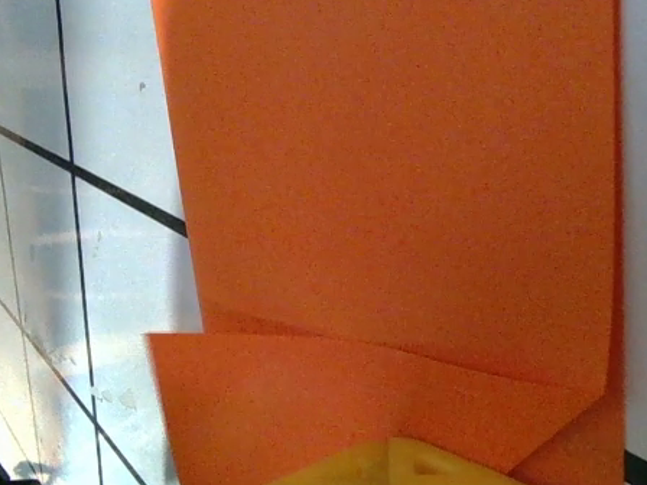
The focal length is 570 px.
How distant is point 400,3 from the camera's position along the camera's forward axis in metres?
0.077

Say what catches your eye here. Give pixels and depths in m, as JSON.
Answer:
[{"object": "paper", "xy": [390, 155], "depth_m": 0.082}]

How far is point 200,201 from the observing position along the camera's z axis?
0.416 feet

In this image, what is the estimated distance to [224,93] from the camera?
11.3 centimetres

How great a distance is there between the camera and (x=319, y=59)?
9.1 cm

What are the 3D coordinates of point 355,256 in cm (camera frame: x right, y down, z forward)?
(0.5, 0.2, 9.1)

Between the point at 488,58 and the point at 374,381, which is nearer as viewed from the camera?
the point at 488,58

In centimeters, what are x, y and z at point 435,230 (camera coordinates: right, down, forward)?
(1.6, -0.2, 7.8)

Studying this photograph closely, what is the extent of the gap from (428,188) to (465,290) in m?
0.015

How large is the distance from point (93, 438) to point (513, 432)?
0.683ft

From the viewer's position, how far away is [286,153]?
0.101m

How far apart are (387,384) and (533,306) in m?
0.030

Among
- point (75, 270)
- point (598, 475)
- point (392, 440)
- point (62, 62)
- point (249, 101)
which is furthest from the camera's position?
point (75, 270)

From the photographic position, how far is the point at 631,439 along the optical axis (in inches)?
2.43

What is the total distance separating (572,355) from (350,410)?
0.145ft

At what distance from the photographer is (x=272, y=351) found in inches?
4.45

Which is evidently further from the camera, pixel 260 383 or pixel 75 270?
pixel 75 270

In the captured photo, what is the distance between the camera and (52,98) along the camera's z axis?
202 millimetres
